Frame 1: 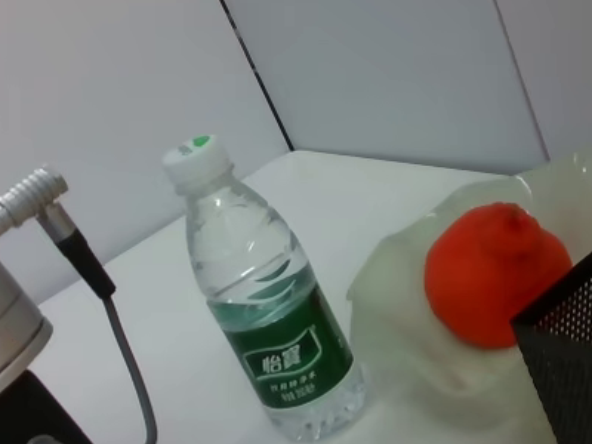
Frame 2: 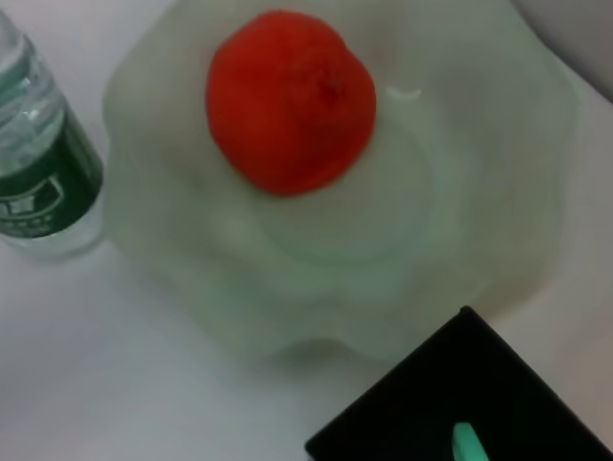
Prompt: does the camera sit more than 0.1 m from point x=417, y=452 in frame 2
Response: yes

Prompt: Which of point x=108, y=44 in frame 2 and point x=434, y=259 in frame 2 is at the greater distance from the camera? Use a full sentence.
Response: Between point x=108, y=44 in frame 2 and point x=434, y=259 in frame 2, the more distant from the lens is point x=108, y=44 in frame 2.

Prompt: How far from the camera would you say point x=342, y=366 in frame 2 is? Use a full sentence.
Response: The distance from the camera to point x=342, y=366 in frame 2 is 0.365 m.

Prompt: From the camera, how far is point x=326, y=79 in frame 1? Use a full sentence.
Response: Point x=326, y=79 in frame 1 lies at roughly 0.883 m from the camera.

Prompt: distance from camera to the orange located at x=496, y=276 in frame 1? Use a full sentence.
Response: From where the picture was taken, the orange located at x=496, y=276 in frame 1 is about 0.484 m away.

